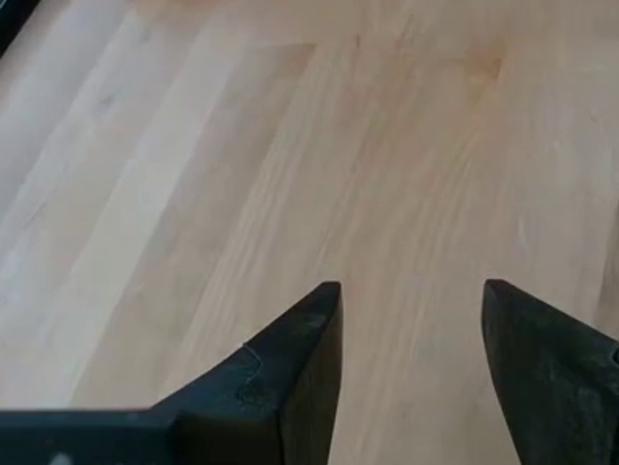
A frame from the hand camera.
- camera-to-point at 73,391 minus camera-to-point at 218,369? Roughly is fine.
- Something like 15 cm.
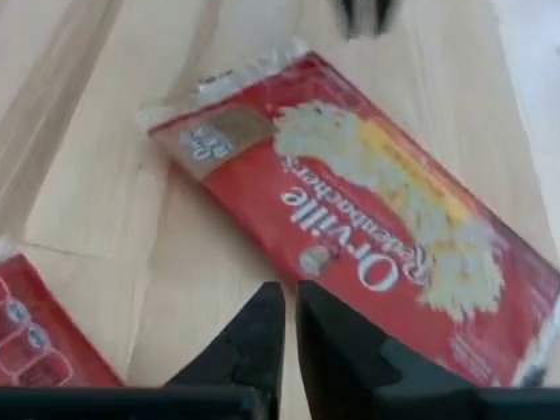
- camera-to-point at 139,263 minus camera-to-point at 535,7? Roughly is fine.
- Something like -19 cm.
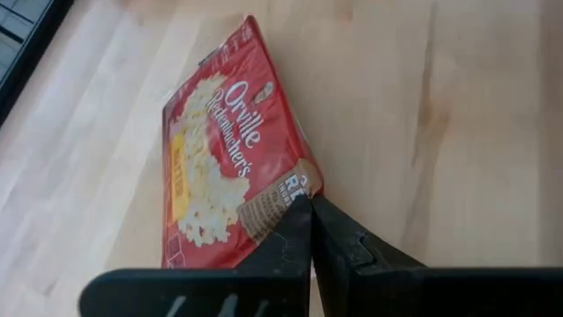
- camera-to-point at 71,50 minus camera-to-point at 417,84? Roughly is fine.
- Something like 22 cm.
